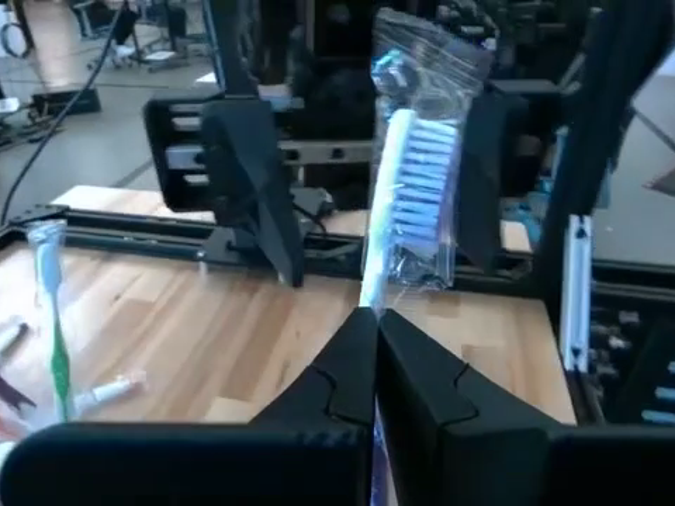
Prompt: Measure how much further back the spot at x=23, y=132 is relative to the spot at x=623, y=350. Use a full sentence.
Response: How much farther the spot at x=23, y=132 is than the spot at x=623, y=350 from the camera: 3.036 m.

